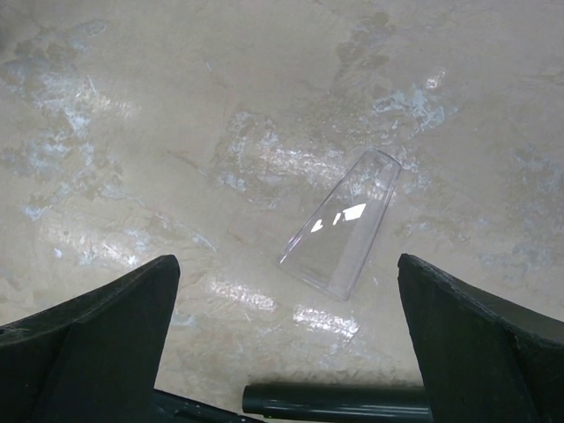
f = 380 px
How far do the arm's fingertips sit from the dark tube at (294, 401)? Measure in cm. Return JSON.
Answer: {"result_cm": 25.9}
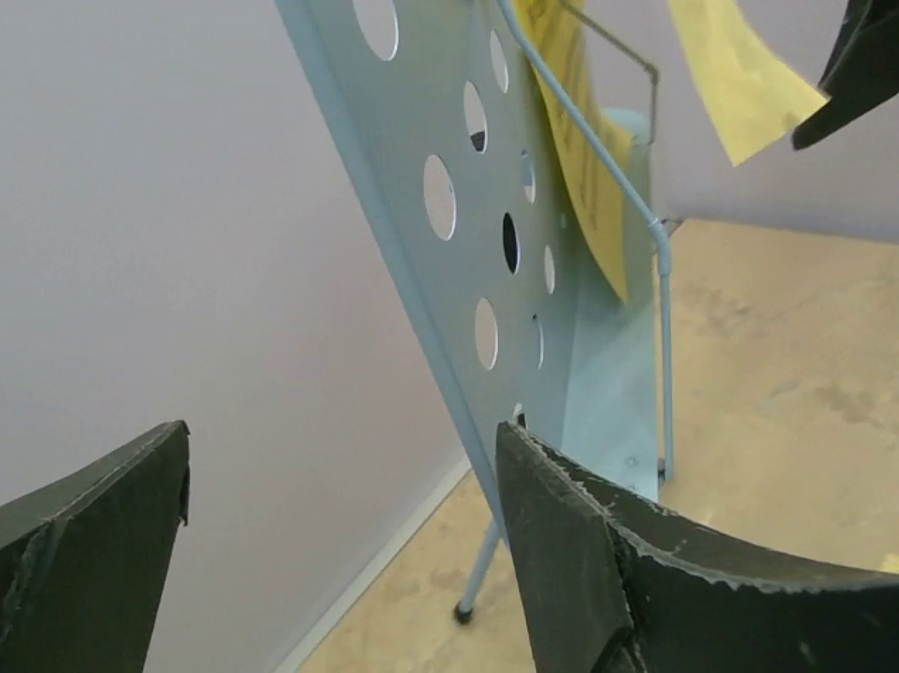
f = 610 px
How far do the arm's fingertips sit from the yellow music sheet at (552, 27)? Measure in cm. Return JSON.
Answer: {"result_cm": 26.7}
